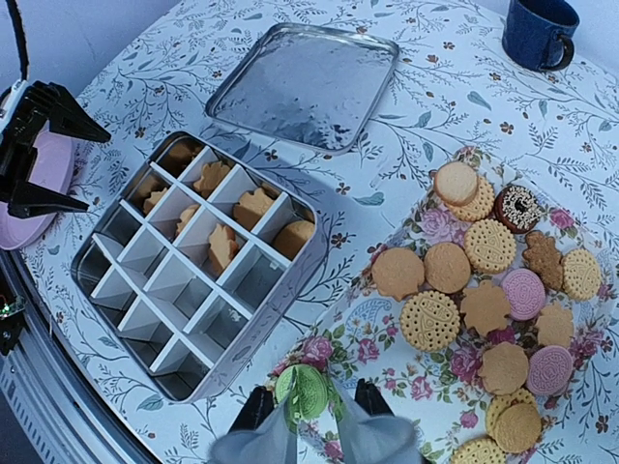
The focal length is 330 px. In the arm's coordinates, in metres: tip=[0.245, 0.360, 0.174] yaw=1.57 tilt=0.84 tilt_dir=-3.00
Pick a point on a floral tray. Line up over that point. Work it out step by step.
Floral tray: pixel (432, 389)
Spot straight below the gripper: (348, 372)
Offset right in the image ≈ 0.066 m
Offset up in the image ≈ -0.019 m
Image right, in the arm's axes = (cos(yaw), sin(yaw)) = (cos(1.57), sin(1.57)) = (0.001, 1.000)
Image up, in the arm's axes = (-sin(yaw), cos(yaw)) = (-1.000, 0.001)
Move = offset right × image right + offset up × image up = 0.066 × (0.001, 1.000) + (-0.019) × (-1.000, 0.001) = (0.019, 0.066) m
Goal = tip + move = (0.245, 0.360) + (0.019, 0.066) = (0.264, 0.426) m
Distance to move = √(0.019² + 0.066²) = 0.069 m
Lined up already (within 0.02 m)? 0.069 ≥ 0.02, so no
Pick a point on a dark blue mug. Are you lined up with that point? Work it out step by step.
Dark blue mug: pixel (540, 26)
Spot straight below the gripper: (348, 372)
Offset right in the image ≈ 0.251 m
Offset up in the image ≈ 0.315 m
Image right, in the arm's axes = (cos(yaw), sin(yaw)) = (cos(1.57), sin(1.57)) = (0.001, 1.000)
Image up, in the arm's axes = (-sin(yaw), cos(yaw)) = (-1.000, 0.001)
Move = offset right × image right + offset up × image up = 0.251 × (0.001, 1.000) + 0.315 × (-1.000, 0.001) = (-0.315, 0.251) m
Goal = tip + move = (0.245, 0.360) + (-0.315, 0.251) = (-0.070, 0.611) m
Distance to move = √((-0.315)² + 0.251²) = 0.403 m
Lined up (within 0.02 m)? 0.403 ≥ 0.02, so no
